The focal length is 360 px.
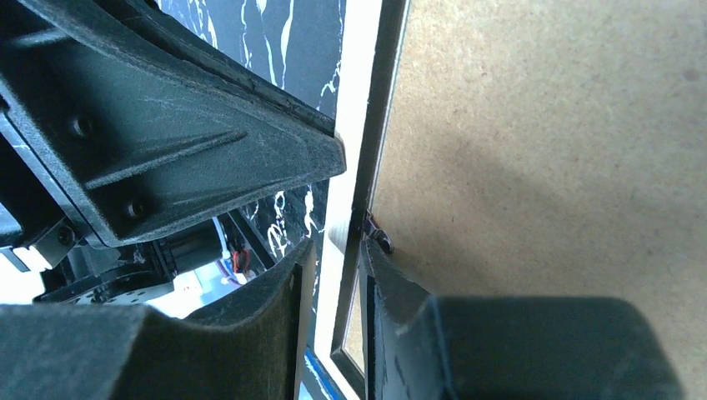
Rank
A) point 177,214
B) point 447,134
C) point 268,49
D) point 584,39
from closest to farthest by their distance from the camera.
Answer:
point 584,39 → point 447,134 → point 177,214 → point 268,49

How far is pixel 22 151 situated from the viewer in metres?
0.098

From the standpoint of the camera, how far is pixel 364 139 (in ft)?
0.402

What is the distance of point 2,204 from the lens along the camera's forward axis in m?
0.100

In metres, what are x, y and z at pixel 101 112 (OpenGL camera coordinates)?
(-0.075, 0.027, -0.106)

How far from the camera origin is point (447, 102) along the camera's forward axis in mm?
99

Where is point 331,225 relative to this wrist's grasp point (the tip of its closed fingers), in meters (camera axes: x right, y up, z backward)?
(-0.002, 0.008, -0.006)

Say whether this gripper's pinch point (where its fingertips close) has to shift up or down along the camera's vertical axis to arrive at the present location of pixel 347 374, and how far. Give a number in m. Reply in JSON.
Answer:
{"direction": "down", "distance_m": 0.080}

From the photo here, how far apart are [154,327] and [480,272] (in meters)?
0.095

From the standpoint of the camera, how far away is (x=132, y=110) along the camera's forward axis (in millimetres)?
107

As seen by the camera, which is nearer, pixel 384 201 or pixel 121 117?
pixel 121 117

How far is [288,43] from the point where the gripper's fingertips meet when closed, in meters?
0.101

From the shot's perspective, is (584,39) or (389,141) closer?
(584,39)

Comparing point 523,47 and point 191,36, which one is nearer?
point 523,47

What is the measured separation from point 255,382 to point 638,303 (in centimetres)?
8.2

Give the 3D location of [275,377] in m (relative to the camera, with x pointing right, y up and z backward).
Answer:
(-0.019, -0.042, -0.086)

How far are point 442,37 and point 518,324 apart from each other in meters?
0.082

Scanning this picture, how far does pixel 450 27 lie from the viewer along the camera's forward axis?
91 millimetres

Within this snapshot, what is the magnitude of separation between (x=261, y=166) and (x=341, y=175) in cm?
3.0

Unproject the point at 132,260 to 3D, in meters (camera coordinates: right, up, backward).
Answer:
(-0.185, -0.047, -0.299)

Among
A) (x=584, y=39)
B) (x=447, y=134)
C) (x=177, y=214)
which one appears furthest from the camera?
(x=177, y=214)

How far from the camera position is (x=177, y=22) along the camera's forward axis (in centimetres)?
12.3

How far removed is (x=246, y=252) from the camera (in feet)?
1.139

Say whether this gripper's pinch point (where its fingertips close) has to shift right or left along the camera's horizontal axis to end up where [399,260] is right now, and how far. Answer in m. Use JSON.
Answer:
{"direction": "right", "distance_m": 0.026}

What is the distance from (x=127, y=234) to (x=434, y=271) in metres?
0.105

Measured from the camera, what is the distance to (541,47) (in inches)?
2.98

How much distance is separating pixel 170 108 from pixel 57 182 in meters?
0.039
